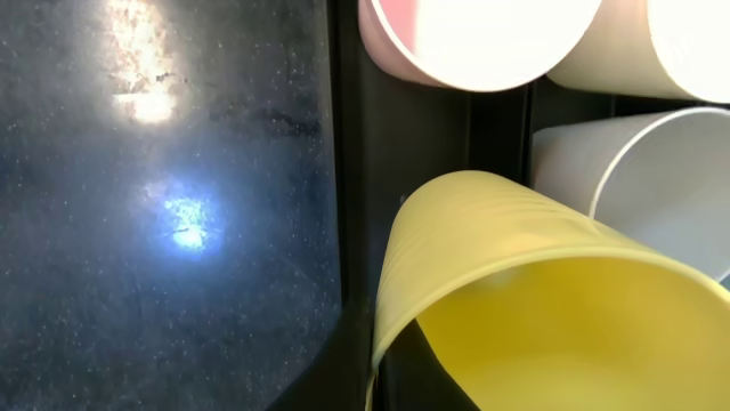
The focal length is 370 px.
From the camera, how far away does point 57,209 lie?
0.598 ft

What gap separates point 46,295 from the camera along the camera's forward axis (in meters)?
0.190

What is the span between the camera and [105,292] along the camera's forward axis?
0.195m

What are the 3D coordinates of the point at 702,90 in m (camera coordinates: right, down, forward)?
(0.114, -0.038, 0.121)

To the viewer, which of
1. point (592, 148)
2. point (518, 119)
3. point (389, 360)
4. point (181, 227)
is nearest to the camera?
point (389, 360)

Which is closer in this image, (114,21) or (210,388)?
(114,21)

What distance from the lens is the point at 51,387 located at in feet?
0.661

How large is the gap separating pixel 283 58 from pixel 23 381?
0.726 feet

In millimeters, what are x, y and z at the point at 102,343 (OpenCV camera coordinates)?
(-140, 75, 201)

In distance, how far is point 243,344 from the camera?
0.212 metres

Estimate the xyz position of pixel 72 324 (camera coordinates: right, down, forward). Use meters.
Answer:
(-0.152, 0.063, 0.196)

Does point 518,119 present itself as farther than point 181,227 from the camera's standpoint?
No

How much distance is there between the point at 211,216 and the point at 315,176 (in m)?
0.059

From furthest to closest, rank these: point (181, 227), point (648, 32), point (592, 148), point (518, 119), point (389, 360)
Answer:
1. point (181, 227)
2. point (518, 119)
3. point (592, 148)
4. point (648, 32)
5. point (389, 360)

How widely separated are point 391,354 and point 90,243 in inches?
7.24

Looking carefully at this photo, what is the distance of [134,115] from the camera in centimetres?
17.9

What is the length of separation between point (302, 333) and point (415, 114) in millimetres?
140

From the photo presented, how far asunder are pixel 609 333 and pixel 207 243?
0.590 ft

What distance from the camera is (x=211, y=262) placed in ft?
0.657

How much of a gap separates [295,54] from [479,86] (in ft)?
0.355

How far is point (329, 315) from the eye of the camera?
0.216 m

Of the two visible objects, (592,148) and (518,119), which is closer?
(592,148)

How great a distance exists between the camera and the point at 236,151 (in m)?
0.190
